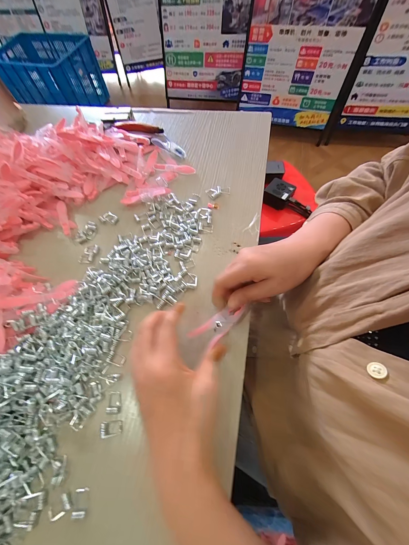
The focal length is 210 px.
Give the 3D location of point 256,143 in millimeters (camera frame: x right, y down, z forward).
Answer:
(99, -255, 426)

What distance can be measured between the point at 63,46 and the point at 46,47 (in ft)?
0.71

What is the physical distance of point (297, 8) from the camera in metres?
1.12

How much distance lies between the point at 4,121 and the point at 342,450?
0.77m

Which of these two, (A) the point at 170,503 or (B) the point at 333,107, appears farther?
(B) the point at 333,107

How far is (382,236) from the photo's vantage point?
0.20 meters

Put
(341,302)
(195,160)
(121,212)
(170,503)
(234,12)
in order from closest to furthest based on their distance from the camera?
(170,503) → (341,302) → (121,212) → (195,160) → (234,12)

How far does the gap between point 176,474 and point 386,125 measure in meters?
1.98

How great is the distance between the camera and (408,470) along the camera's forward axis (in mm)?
133

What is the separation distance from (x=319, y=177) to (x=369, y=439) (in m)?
1.80

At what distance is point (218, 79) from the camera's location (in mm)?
1477

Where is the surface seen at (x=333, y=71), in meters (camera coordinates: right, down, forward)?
(0.707, -1.118, 1.215)

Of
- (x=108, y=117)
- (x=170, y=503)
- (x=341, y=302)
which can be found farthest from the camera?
(x=108, y=117)

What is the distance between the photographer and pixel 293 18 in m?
1.13

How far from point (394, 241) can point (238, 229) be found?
0.19 metres

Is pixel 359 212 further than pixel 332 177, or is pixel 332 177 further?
pixel 332 177

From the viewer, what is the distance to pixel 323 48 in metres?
1.18

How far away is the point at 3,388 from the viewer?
0.757 ft

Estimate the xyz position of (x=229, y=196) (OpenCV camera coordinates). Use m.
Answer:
(0.041, -0.131, 0.368)

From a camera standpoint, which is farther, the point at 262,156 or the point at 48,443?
the point at 262,156

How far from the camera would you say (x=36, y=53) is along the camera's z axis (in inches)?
68.60

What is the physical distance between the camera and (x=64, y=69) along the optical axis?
1.44 m

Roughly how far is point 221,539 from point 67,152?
0.54m
